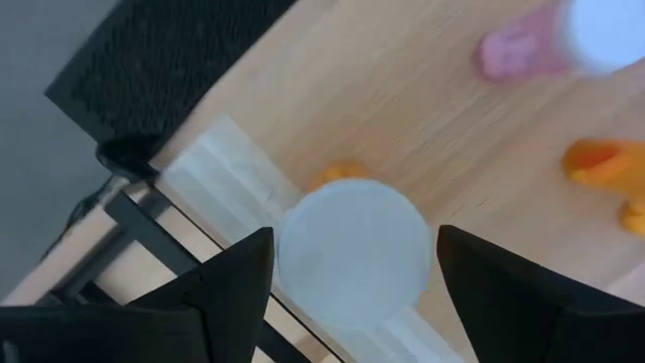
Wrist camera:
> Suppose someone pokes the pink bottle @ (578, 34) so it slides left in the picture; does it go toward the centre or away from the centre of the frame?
toward the centre
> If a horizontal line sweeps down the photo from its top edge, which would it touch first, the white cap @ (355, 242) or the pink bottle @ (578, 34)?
the pink bottle
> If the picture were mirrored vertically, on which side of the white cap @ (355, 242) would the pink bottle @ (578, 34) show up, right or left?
right
